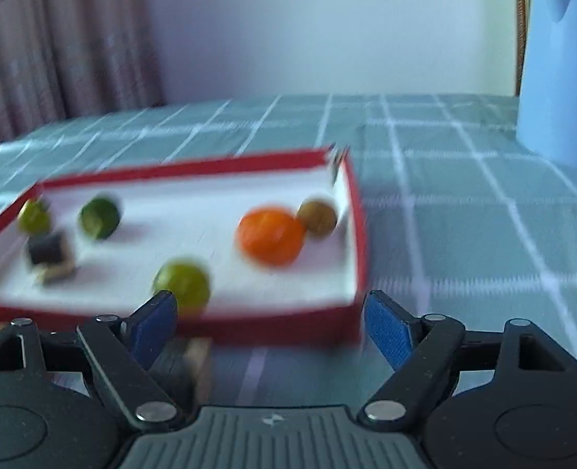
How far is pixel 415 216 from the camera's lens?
11.69 inches

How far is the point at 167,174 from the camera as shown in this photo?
35.0 cm

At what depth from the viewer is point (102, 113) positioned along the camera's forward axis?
1.164 meters

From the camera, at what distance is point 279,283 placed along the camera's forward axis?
0.246 m

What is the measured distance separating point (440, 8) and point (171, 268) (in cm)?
101.1

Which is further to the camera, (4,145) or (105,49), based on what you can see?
(105,49)

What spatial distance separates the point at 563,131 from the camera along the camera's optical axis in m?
0.341

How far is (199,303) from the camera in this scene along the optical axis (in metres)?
0.214

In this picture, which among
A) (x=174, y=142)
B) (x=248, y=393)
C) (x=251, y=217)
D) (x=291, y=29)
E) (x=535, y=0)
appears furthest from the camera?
(x=291, y=29)

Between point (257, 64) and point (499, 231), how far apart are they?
1.093 m

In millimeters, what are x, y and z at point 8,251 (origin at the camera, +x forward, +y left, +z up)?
(301, 265, -22)

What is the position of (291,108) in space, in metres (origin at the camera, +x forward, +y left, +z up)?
(0.590, -0.005, 0.197)

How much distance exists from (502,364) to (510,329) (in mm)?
18

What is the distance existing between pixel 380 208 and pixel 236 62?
1.074 metres

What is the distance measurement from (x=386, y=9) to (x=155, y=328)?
1.087m

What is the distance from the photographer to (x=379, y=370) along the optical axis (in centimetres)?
18.3

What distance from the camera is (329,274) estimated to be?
0.247m

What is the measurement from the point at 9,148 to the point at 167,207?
55.1 centimetres

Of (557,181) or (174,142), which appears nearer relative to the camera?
(557,181)

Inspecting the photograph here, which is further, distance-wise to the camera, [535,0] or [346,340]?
[535,0]

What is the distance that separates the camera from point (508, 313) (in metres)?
0.199

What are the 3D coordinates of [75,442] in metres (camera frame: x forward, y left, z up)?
(0.046, 0.032, -0.032)

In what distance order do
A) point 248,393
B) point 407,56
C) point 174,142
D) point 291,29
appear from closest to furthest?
point 248,393 < point 174,142 < point 407,56 < point 291,29
